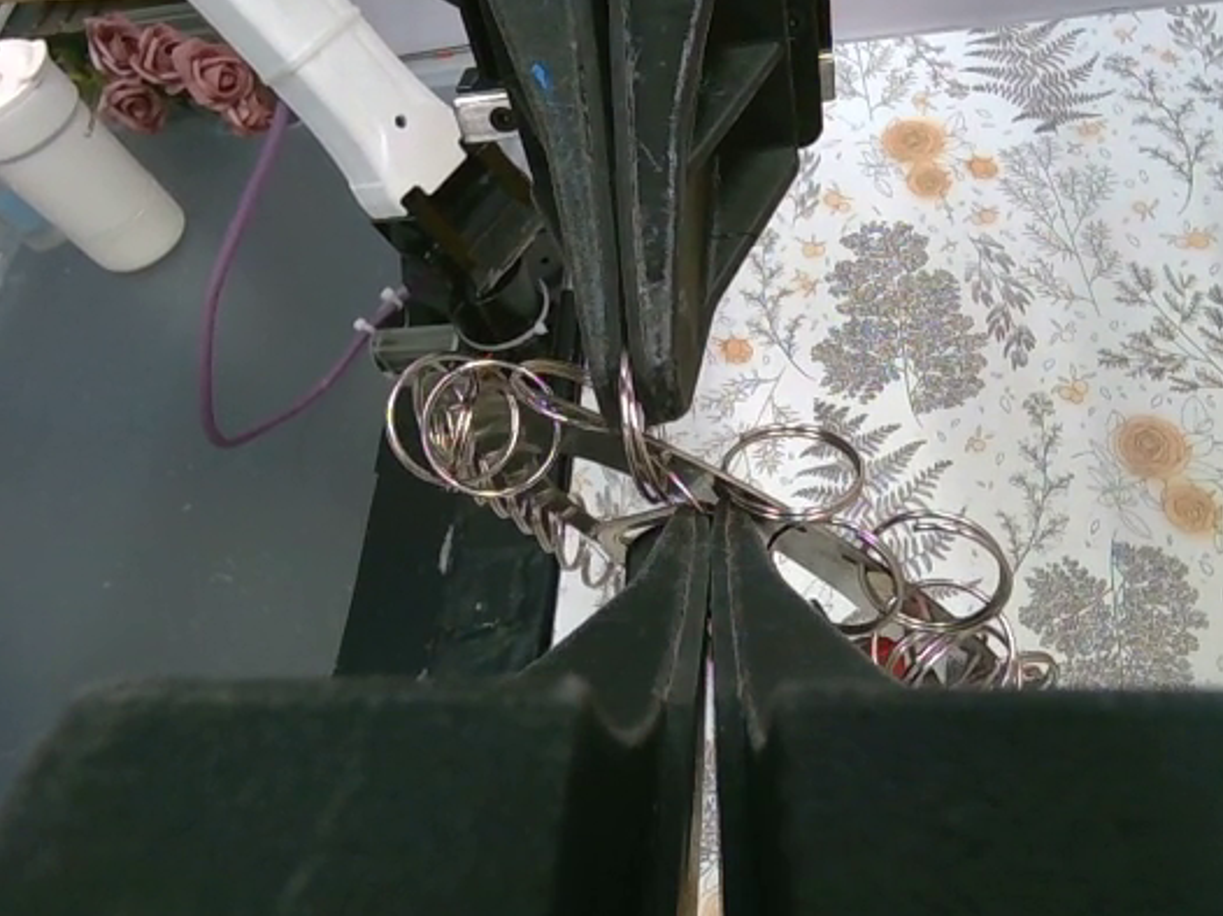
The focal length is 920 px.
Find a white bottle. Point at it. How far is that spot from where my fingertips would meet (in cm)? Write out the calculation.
Where the fingertips would meet: at (713, 523), depth ≈ 14.9 cm
White bottle: at (40, 140), depth ≈ 61.6 cm
Ahead = object depth − fingertip depth = 61.6 − 14.9 = 46.7 cm
Right of the fingertips ≈ -46.3 cm
Down from the fingertips ≈ -20.0 cm
Distance = √(ahead² + right² + down²) = √(46.7² + (-46.3)² + (-20.0)²) = 68.7 cm
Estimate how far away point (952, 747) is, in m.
0.033
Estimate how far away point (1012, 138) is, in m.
0.647
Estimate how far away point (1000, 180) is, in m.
0.629
